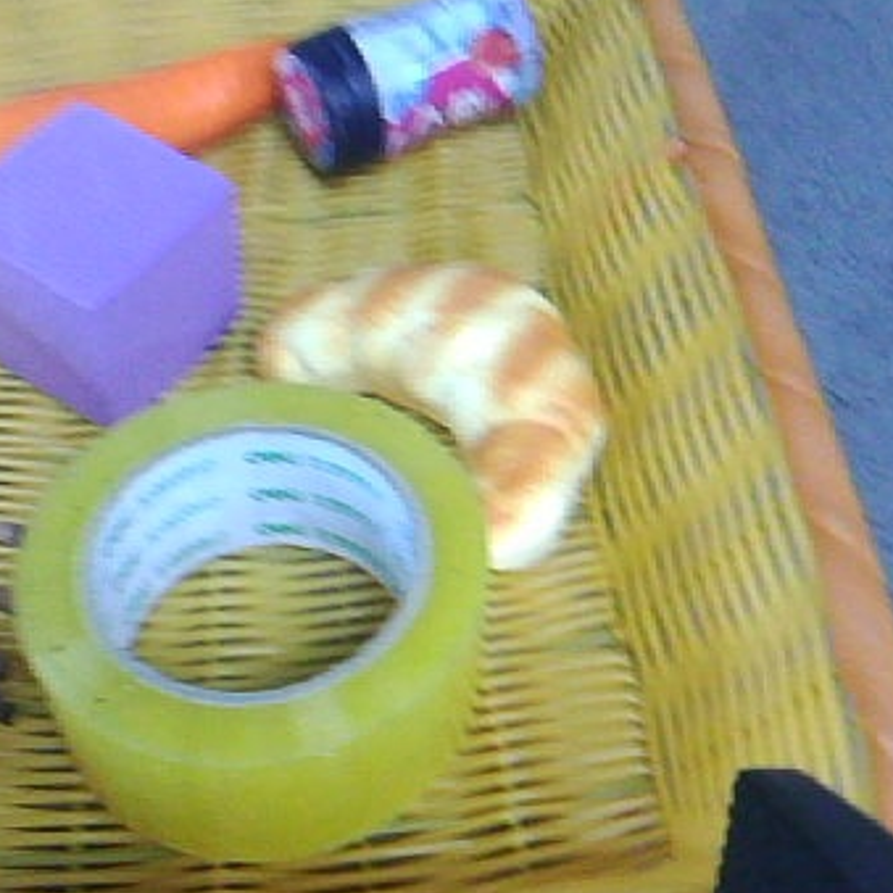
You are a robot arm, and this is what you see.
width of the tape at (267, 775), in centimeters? 10.4 centimeters wide.
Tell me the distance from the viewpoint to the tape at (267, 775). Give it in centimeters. Looks like 26.7 centimeters.
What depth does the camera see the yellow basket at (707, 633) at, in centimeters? About 31.0 centimeters.
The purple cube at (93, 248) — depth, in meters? Roughly 0.352 meters.
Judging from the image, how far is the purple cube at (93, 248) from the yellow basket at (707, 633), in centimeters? They're about 18.8 centimeters apart.
